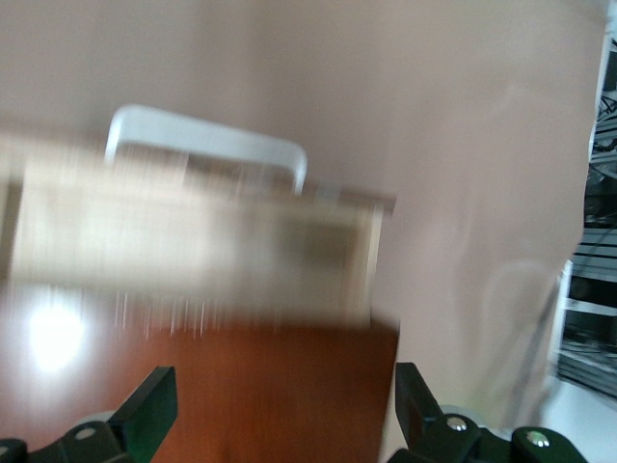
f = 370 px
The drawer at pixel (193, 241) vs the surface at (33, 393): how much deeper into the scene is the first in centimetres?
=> 10.7 cm.
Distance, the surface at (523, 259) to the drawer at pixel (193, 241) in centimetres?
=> 57.4 cm.
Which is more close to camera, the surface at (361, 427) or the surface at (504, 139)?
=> The surface at (361, 427).
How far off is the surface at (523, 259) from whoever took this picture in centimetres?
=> 65.2 cm.
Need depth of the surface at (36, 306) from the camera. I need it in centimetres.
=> 23.3 cm.
